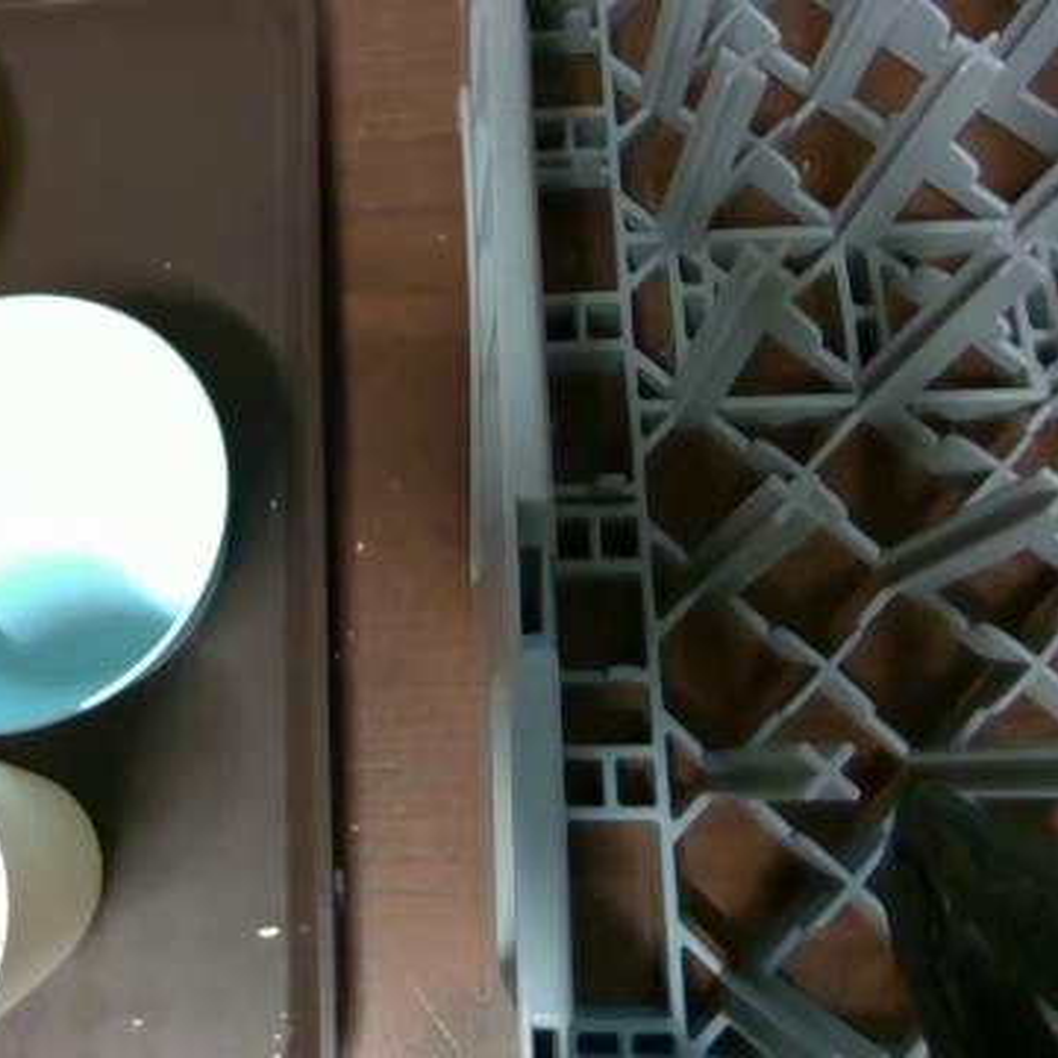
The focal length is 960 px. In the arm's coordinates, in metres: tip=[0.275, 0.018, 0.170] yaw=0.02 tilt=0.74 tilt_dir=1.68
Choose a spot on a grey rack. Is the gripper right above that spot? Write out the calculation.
Grey rack: at (936, 442)
Going straight down, the gripper lands at: (448, 843)
Error right in the picture ≈ 0.140 m
Error up in the picture ≈ 0.109 m
Picture right, in the arm's axes = (cos(yaw), sin(yaw)) = (cos(0.02), sin(0.02)) = (1.000, 0.020)
Picture up, in the arm's axes = (-sin(yaw), cos(yaw)) = (-0.020, 1.000)
Move = error right × picture right + error up × picture up = 0.140 × (1.000, 0.020) + 0.109 × (-0.020, 1.000) = (0.138, 0.112) m
New position = tip + move = (0.275, 0.018) + (0.138, 0.112) = (0.413, 0.130) m
Distance to move = √(0.138² + 0.112²) = 0.178 m
Lined up (within 0.02 m)? 0.178 ≥ 0.02, so no
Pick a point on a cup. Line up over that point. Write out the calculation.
Cup: at (22, 856)
Going straight down, the gripper lands at: (448, 843)
Error right in the picture ≈ -0.089 m
Error up in the picture ≈ -0.002 m
Picture right, in the arm's axes = (cos(yaw), sin(yaw)) = (cos(0.02), sin(0.02)) = (1.000, 0.020)
Picture up, in the arm's axes = (-sin(yaw), cos(yaw)) = (-0.020, 1.000)
Move = error right × picture right + error up × picture up = -0.089 × (1.000, 0.020) + (-0.002) × (-0.020, 1.000) = (-0.089, -0.004) m
New position = tip + move = (0.275, 0.018) + (-0.089, -0.004) = (0.186, 0.014) m
Distance to move = √((-0.089)² + (-0.004)²) = 0.089 m
Lined up already (within 0.02 m)? 0.089 ≥ 0.02, so no
